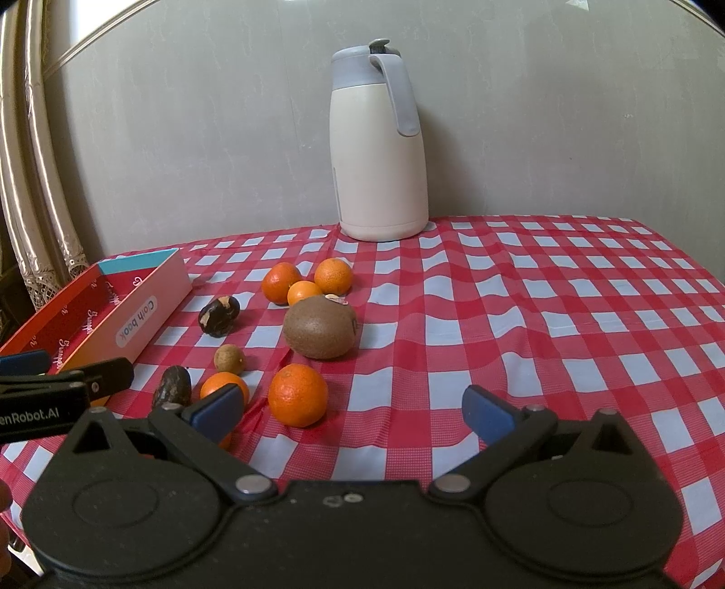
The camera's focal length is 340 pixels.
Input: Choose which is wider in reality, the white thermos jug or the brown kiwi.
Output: the white thermos jug
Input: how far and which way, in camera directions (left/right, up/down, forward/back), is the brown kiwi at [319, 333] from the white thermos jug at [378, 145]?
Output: left by 55mm, down by 217mm and back by 139mm
